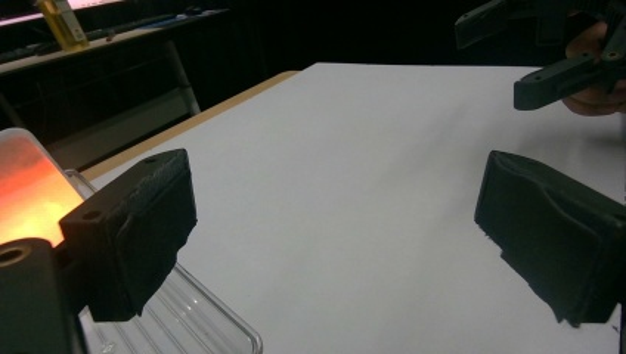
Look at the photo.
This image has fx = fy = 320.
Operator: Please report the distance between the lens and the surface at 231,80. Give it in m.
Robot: 2.51 meters
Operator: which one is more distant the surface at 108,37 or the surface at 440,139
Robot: the surface at 108,37
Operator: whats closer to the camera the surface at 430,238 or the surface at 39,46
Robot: the surface at 430,238
